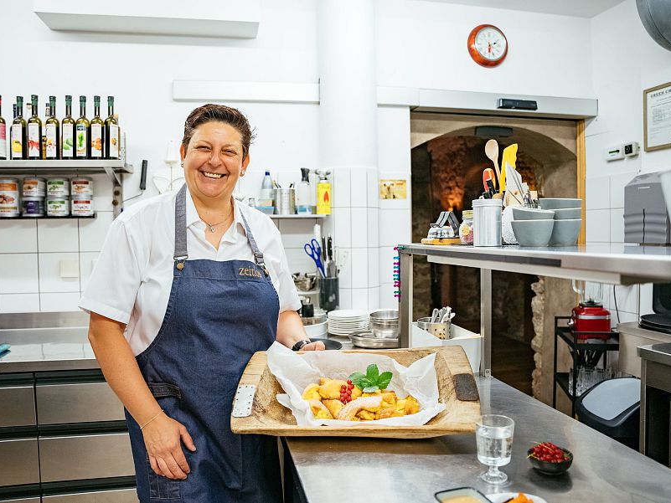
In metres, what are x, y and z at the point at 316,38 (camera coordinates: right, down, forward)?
(-0.12, -1.35, 3.40)

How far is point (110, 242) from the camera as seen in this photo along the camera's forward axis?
149cm

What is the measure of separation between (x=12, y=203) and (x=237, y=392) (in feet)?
7.50

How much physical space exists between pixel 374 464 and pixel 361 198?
223cm

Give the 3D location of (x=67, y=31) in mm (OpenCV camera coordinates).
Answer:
(-1563, -1284, 3089)

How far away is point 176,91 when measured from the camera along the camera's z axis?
3186 millimetres

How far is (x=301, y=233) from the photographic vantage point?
3415mm

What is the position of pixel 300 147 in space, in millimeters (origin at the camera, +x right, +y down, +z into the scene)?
(-224, -658, 3399)

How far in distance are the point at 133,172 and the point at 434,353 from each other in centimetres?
231

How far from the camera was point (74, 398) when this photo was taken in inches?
96.8

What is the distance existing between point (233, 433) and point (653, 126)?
3171mm

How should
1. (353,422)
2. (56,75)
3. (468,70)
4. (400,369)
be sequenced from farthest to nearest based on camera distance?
(468,70)
(56,75)
(400,369)
(353,422)

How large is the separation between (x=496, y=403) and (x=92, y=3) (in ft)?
9.28

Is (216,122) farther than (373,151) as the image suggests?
No

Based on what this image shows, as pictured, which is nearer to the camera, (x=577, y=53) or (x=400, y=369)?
(x=400, y=369)

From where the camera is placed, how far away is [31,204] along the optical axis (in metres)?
2.94

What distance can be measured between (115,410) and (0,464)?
55 cm

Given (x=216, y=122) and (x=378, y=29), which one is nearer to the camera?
(x=216, y=122)

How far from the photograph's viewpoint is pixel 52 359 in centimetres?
245

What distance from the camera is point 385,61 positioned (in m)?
3.52

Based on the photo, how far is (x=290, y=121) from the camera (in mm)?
3378

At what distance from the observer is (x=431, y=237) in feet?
5.99

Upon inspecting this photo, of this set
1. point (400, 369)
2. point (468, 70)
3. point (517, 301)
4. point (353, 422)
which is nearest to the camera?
point (353, 422)
